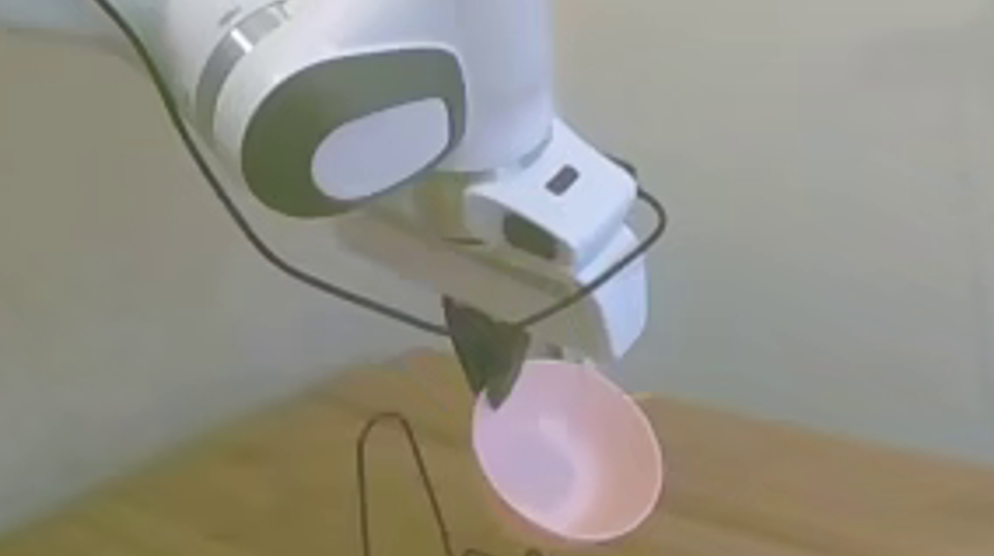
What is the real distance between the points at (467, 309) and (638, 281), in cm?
12.0
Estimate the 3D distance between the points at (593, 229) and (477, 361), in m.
0.17
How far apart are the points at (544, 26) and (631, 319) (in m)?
0.17
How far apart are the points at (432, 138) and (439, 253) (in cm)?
15.4
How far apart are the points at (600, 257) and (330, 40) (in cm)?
19.1
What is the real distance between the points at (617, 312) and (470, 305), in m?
0.11
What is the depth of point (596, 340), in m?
0.75
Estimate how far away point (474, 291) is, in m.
0.78
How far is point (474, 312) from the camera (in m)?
0.81
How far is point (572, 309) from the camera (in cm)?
74.4
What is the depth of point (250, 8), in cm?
62.9
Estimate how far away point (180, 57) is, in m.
0.64
